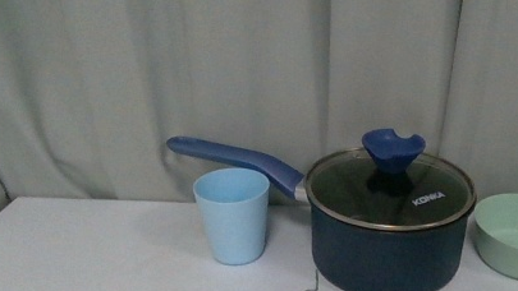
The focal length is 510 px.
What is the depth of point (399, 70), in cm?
52.6
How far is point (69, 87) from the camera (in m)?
0.555
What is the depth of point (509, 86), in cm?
53.1
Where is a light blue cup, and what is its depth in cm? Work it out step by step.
Position in the image: (216, 192)
Endpoints: (231, 169), (231, 264)
Apparent size = 264 − 169 = 95 px
Physical size ≈ 10.3 cm
Distance = focal length × physical size ÷ apparent size = 510 × 10.3 ÷ 95 = 55.3 cm
